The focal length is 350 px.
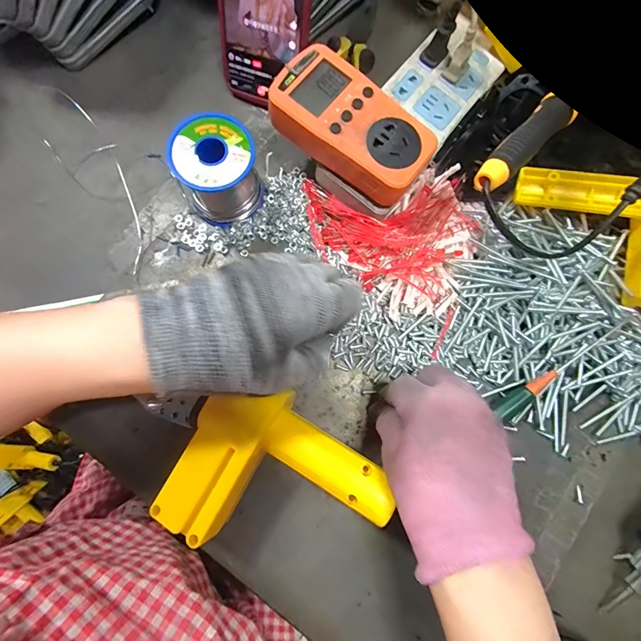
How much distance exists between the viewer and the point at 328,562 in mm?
280

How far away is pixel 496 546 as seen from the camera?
0.584 ft

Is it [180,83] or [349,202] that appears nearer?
[349,202]

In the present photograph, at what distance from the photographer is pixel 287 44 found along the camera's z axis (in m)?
0.302

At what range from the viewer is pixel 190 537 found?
8.78 inches

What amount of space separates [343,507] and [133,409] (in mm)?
193

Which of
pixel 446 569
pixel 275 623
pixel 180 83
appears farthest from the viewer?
pixel 180 83

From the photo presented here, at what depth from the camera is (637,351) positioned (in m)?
0.297

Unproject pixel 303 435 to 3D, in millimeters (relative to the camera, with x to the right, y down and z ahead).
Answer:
(-12, 80, 243)

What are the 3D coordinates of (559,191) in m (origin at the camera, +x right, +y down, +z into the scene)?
(0.209, -0.112, 0.305)

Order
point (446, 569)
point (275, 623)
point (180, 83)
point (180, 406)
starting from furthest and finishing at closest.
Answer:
point (180, 83)
point (275, 623)
point (180, 406)
point (446, 569)

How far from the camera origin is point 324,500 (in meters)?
0.287

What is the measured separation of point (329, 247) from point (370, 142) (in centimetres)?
9.0

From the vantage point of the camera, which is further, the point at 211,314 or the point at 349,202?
the point at 349,202

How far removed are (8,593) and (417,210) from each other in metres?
0.355

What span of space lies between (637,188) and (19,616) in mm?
424

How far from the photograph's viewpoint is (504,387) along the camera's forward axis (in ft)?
0.984

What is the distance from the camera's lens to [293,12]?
0.287m

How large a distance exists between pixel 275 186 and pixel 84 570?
31.2cm

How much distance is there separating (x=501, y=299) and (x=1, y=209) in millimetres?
443

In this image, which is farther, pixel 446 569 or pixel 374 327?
pixel 374 327

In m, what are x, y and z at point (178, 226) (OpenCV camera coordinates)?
(-0.131, -0.086, 0.321)

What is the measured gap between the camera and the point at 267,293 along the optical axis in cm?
18.2
